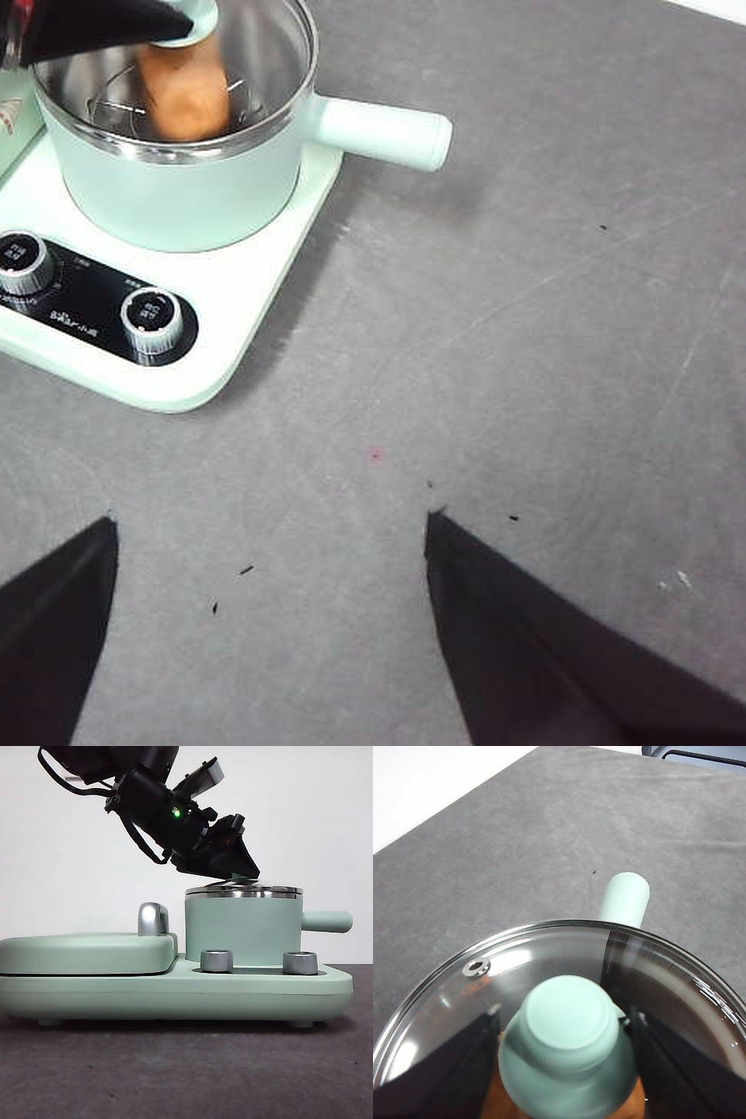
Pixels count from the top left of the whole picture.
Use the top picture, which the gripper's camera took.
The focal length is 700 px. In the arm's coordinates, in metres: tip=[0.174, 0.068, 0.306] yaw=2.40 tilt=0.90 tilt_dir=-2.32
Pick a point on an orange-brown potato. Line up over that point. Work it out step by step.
Orange-brown potato: pixel (183, 92)
Spot straight below the gripper: (262, 698)
Offset right in the image ≈ -0.046 m
Offset up in the image ≈ 0.289 m
Image right, in the arm's axes = (cos(yaw), sin(yaw)) = (cos(2.40), sin(2.40)) = (-0.737, 0.675)
Image up, in the arm's axes = (-sin(yaw), cos(yaw)) = (-0.675, -0.737)
Move = offset right * image right + offset up * image up = -0.046 * (-0.737, 0.675) + 0.289 * (-0.675, -0.737) = (-0.161, -0.244) m
Goal = tip + move = (0.174, 0.068) + (-0.161, -0.244) = (0.013, -0.176) m
Distance to move = sqrt((-0.161)^2 + (-0.244)^2) = 0.292 m
Lined up already (within 0.02 m)? 0.292 >= 0.02, so no
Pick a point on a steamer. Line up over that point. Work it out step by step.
Steamer: pixel (181, 171)
Spot straight below the gripper: (262, 698)
Offset right in the image ≈ -0.046 m
Offset up in the image ≈ 0.236 m
Image right, in the arm's axes = (cos(yaw), sin(yaw)) = (cos(2.40), sin(2.40)) = (-0.737, 0.675)
Image up, in the arm's axes = (-sin(yaw), cos(yaw)) = (-0.675, -0.737)
Move = offset right * image right + offset up * image up = -0.046 * (-0.737, 0.675) + 0.236 * (-0.675, -0.737) = (-0.125, -0.205) m
Goal = tip + move = (0.174, 0.068) + (-0.125, -0.205) = (0.049, -0.137) m
Distance to move = sqrt((-0.125)^2 + (-0.205)^2) = 0.240 m
Lined up already (within 0.02 m)? 0.240 >= 0.02, so no
